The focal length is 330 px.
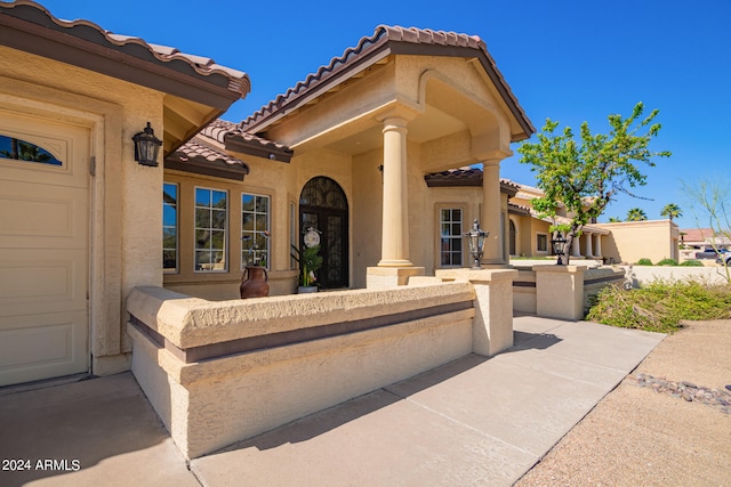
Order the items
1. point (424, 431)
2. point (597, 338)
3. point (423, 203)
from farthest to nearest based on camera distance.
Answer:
point (423, 203) → point (597, 338) → point (424, 431)

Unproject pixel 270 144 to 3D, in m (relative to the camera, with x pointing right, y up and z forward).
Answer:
(-2.14, 2.23, 7.46)

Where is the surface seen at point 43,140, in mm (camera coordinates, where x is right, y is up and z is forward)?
(-3477, 1112, 3592)

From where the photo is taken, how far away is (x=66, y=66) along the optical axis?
11.7 feet

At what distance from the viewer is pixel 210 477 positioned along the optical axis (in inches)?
86.3

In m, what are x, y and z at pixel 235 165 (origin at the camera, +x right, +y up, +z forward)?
(-2.58, 1.55, 6.61)

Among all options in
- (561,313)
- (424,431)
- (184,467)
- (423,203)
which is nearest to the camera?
(184,467)

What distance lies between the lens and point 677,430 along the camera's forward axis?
2922 mm

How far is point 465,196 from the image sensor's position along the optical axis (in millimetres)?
10383

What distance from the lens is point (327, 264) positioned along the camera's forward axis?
9.79 meters

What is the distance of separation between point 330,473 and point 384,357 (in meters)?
1.53

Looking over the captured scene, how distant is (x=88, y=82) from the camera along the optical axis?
12.1 feet

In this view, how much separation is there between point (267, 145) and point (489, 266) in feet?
18.9

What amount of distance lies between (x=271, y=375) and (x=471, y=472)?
65.8 inches

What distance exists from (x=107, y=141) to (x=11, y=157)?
850 millimetres

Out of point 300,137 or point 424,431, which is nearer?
point 424,431

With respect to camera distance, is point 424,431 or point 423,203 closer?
point 424,431

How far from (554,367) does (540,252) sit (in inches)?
760

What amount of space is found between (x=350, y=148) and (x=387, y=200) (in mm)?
4190

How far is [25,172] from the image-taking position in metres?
3.48

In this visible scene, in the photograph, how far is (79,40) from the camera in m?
3.17

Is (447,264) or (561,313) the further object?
(447,264)

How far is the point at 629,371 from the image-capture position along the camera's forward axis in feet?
14.1
